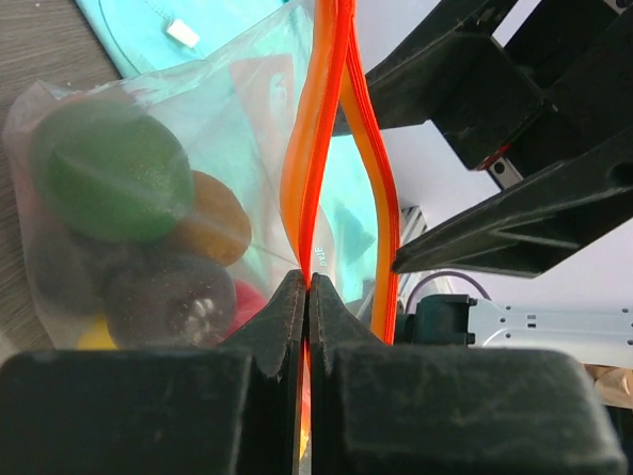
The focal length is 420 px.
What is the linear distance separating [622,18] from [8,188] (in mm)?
335

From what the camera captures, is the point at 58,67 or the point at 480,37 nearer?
the point at 480,37

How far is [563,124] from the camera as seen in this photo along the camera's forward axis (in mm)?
174

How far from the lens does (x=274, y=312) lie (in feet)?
0.337

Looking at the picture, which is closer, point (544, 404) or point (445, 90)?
point (544, 404)

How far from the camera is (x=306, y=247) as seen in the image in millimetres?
139

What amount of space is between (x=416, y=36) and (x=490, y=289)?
749 millimetres

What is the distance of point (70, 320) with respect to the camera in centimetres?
26.0

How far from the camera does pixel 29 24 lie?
29.1cm

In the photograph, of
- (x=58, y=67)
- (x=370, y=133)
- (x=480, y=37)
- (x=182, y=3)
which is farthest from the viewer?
(x=182, y=3)

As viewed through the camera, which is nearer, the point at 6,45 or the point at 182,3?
the point at 6,45

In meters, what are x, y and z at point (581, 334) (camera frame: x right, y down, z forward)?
(0.270, 0.099, 0.427)

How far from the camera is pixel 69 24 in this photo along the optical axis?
1.032 ft

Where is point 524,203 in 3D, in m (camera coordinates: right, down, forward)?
(0.071, -0.012, 0.143)

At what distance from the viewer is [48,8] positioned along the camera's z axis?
0.997 feet

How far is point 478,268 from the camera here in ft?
0.568

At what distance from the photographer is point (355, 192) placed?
59.9 centimetres

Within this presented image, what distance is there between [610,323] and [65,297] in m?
0.484

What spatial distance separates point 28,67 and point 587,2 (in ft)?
1.098

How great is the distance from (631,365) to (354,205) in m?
0.349

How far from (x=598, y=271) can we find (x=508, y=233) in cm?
69.3

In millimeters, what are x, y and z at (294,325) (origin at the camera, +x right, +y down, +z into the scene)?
(-5, 20, 96)

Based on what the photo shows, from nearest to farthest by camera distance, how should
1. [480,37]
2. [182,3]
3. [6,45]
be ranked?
[480,37], [6,45], [182,3]
